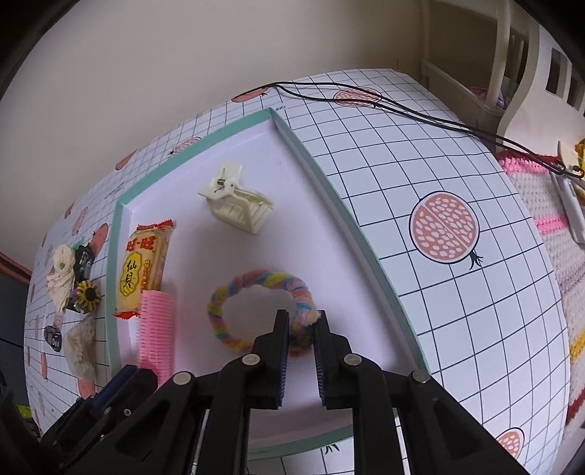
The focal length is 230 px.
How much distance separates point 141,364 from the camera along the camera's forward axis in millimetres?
129

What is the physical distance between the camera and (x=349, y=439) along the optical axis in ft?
0.353

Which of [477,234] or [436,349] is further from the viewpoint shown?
[477,234]

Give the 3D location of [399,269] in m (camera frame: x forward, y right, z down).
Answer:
(0.147, 0.072, 0.009)

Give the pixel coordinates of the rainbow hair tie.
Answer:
[256,277]

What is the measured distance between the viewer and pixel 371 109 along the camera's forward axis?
0.736 feet

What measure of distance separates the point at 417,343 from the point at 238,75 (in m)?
0.441

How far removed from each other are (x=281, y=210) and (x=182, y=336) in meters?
0.134

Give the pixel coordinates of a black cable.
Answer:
(401, 109)

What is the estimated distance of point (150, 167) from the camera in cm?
28.7

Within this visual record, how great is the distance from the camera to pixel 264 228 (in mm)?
181

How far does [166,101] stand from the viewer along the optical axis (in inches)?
11.53

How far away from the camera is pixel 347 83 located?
262 millimetres

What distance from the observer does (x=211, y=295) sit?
0.168 meters

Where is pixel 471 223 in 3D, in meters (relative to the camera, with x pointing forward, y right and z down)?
(0.144, 0.146, -0.028)

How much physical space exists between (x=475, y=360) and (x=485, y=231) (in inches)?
4.12

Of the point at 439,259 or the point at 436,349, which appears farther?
the point at 439,259

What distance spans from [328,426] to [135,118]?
544mm

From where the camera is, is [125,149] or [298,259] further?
[125,149]
